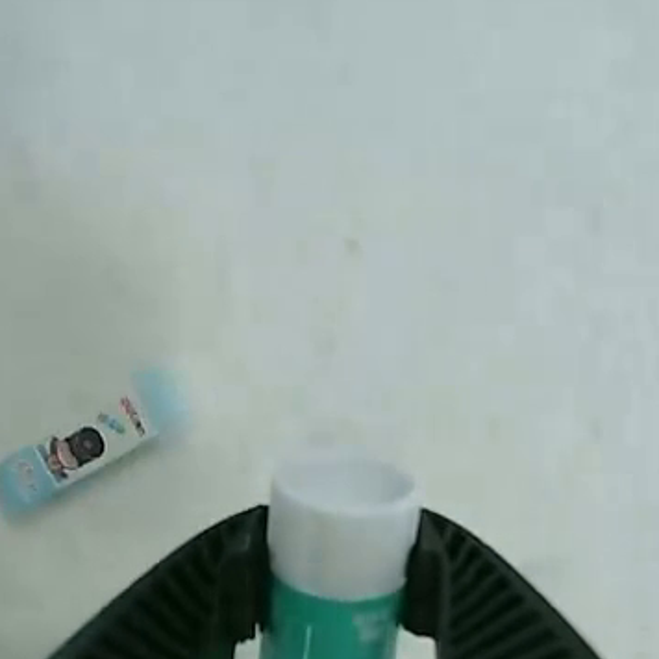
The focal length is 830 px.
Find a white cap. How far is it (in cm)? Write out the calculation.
Location: (339, 519)
Edge pixels: (269, 513), (414, 539)
Span in the image = sqrt((414 - 269)^2 + (539 - 513)^2) = 147 px
True span: about 2.1 cm
Distance from the camera = focal length * true span / span in the image = 830 * 2.1 / 147 = 11.9 cm
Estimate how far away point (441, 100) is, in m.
0.25
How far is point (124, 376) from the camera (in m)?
0.26
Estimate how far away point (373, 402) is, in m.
0.25
